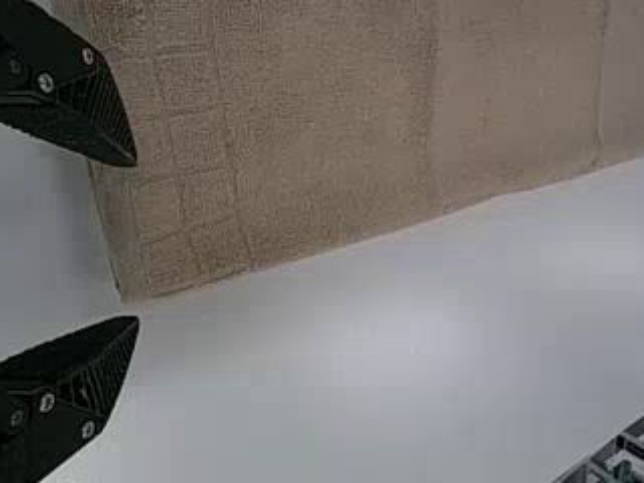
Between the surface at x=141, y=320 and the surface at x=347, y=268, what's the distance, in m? 0.137m
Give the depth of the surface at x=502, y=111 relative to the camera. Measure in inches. 13.6in
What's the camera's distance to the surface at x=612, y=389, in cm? 56.3cm
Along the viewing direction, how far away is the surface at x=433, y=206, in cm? 32.4cm
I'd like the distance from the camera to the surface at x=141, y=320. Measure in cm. 23.9cm
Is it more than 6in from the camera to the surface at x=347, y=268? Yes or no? yes
